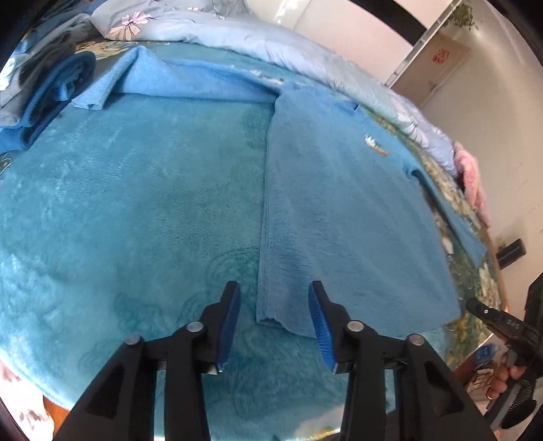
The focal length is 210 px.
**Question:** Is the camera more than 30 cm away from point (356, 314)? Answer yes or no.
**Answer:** No.

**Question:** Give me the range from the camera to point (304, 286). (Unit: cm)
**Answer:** 14.6

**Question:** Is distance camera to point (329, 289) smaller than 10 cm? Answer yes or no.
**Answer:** No.

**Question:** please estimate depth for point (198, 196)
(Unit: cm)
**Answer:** 15.9

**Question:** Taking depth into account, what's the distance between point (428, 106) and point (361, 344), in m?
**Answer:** 3.474

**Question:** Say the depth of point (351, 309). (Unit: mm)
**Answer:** 150

